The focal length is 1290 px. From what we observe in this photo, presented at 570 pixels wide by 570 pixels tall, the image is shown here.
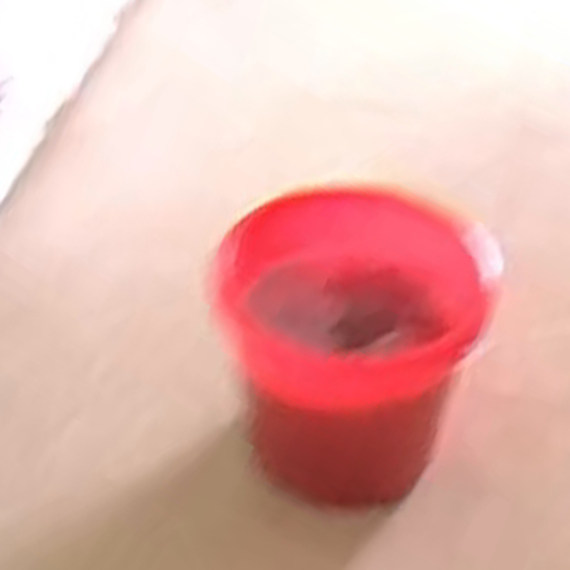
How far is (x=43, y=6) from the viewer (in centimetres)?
199.8

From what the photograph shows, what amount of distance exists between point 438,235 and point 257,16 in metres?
0.822

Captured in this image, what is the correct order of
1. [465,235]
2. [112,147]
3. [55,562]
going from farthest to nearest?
[112,147]
[465,235]
[55,562]

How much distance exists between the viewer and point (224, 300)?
1.373 meters

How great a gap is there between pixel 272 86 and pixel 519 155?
420 millimetres

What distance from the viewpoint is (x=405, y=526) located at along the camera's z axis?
1418 millimetres

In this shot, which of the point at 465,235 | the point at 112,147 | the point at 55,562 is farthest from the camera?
the point at 112,147

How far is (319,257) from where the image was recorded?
4.642 ft

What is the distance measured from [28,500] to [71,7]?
38.82 inches

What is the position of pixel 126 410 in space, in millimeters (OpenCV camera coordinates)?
(-181, 144, 1488)

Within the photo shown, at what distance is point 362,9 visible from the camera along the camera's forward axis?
221.1 cm

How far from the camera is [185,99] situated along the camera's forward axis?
208.7cm

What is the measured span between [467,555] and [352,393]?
0.240 m

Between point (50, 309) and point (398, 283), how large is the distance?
1.494 ft

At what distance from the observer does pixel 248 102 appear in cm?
212.6

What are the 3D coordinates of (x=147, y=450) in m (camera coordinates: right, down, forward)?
(-0.152, 0.183, 1.435)

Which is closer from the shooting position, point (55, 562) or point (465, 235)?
point (55, 562)

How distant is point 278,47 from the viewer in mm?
2134

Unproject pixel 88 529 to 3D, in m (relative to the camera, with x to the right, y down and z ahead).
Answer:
(-0.202, 0.253, 1.338)

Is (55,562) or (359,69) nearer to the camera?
(55,562)

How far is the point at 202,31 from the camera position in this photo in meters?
2.088

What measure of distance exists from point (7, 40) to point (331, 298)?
77.2 cm
